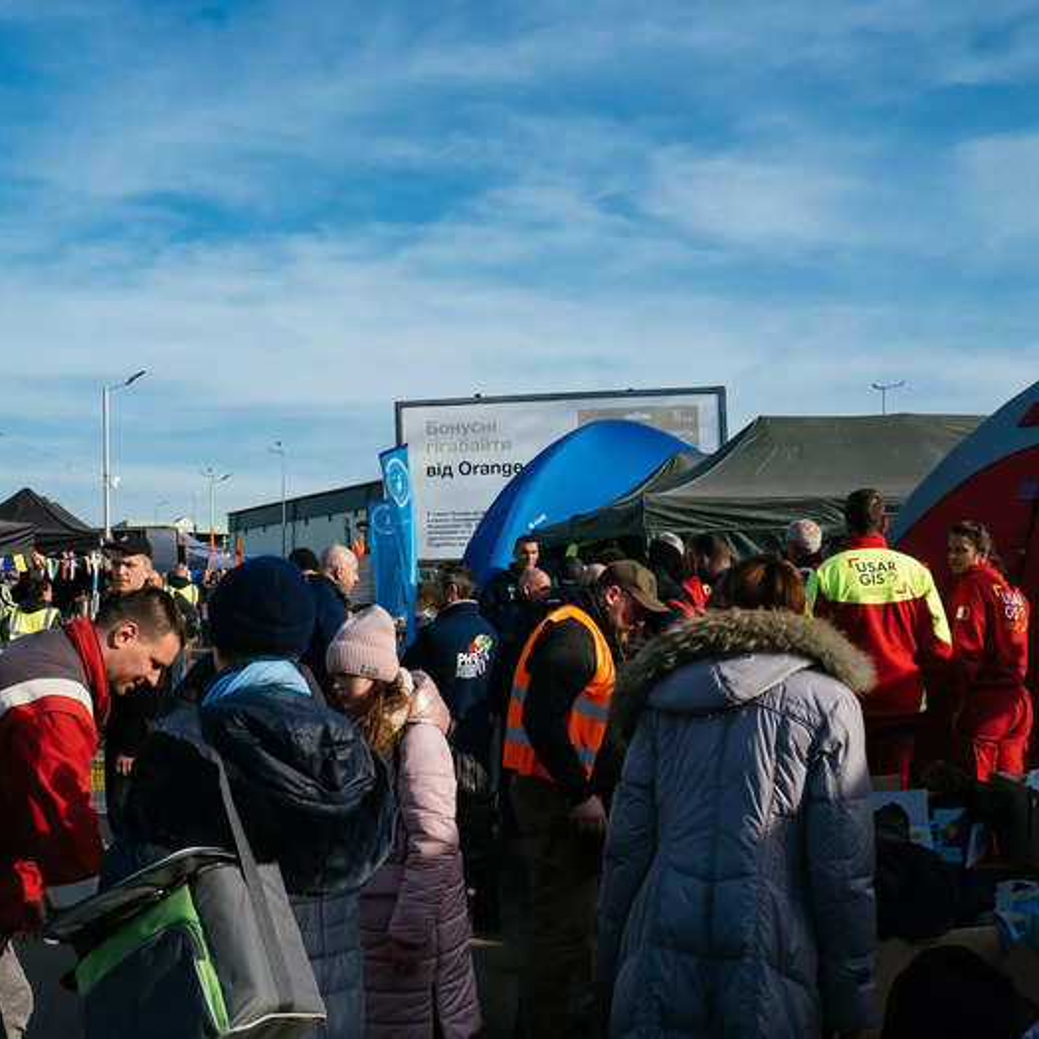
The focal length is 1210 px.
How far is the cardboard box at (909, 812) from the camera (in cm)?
436.3
